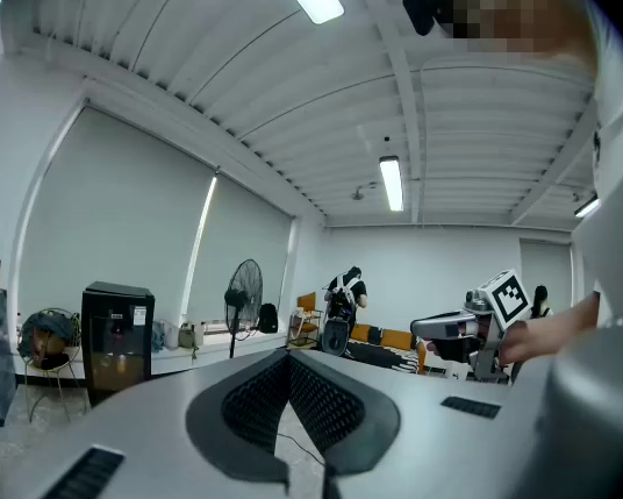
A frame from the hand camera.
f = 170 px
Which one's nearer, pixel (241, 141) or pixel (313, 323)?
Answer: Going with pixel (241, 141).
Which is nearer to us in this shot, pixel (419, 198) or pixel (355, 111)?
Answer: Pixel (355, 111) sits closer.
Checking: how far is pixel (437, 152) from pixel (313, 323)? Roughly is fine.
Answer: I get 11 ft.
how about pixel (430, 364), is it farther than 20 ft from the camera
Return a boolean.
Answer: False
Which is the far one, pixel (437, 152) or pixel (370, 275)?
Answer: Pixel (370, 275), by depth.
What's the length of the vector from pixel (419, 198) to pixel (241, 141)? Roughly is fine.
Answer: That's roughly 8 ft.
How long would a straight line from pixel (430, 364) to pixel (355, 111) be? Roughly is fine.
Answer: Around 13 ft, point to point.
